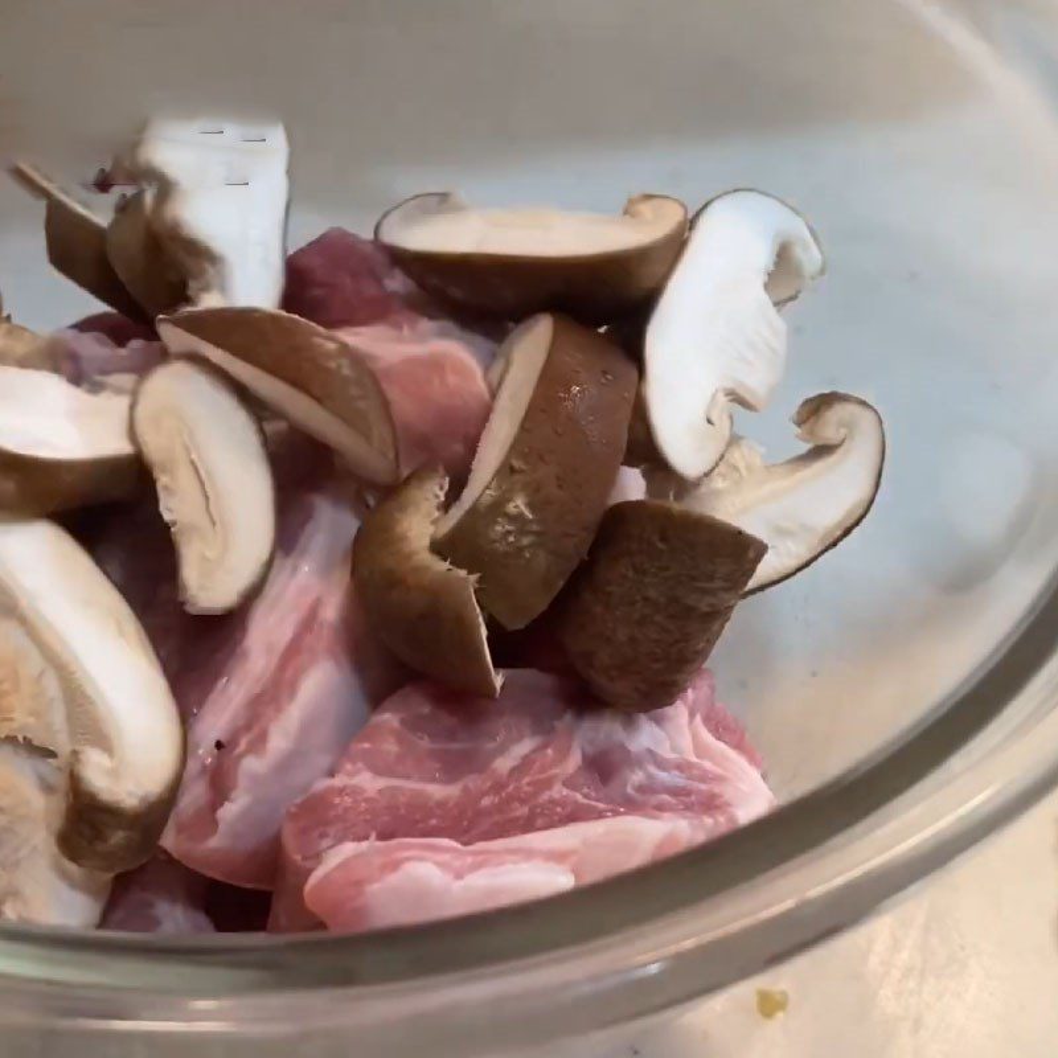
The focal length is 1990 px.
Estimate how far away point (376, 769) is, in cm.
26.3
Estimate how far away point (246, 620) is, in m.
0.28
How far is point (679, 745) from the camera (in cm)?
27.9
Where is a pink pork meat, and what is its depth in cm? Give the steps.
Pixel: (508, 800)
Endpoints: (286, 852), (750, 749)
Span in pixels = √((750 − 286)² + (852 − 749)²) = 475 px
Actual span ≈ 6.3 cm
Distance from the camera = focal length × actual span / span in pixels = 1990 × 6.3 / 475 = 26.4 cm
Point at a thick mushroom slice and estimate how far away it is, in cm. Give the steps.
Pixel: (540, 466)
Endpoints: (495, 616), (585, 328)
Span in pixels = √((585 − 495)² + (616 − 328)²) = 302 px
Actual span ≈ 4.0 cm
Distance from the camera = focal length × actual span / span in pixels = 1990 × 4.0 / 302 = 26.4 cm
